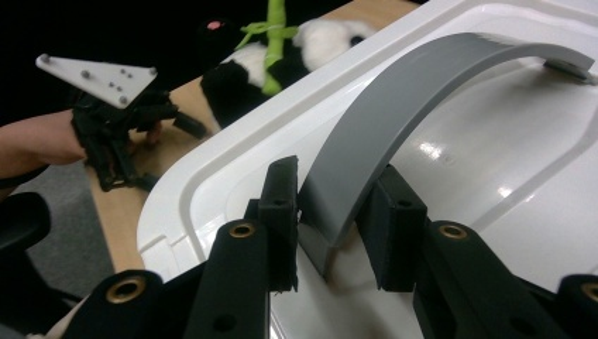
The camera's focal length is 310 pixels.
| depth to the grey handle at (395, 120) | 8.3 centimetres |
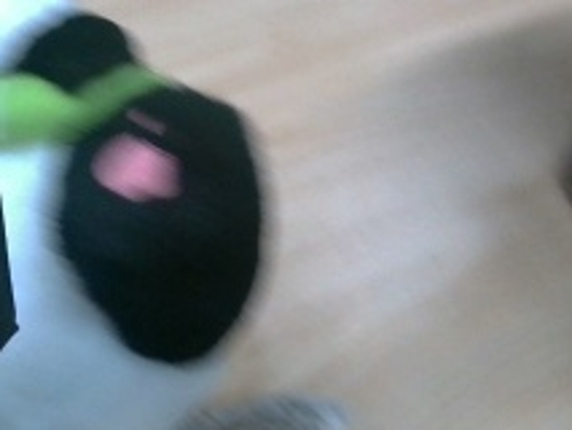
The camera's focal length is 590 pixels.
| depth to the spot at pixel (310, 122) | 28.4 centimetres |
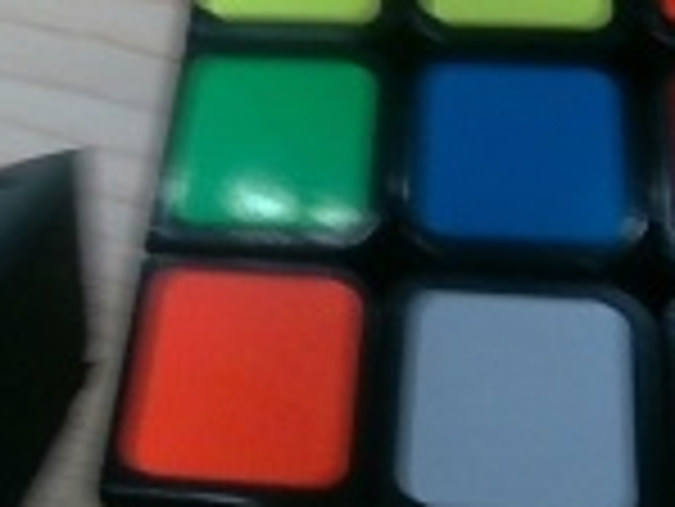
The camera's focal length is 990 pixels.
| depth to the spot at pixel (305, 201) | 7.0 centimetres |
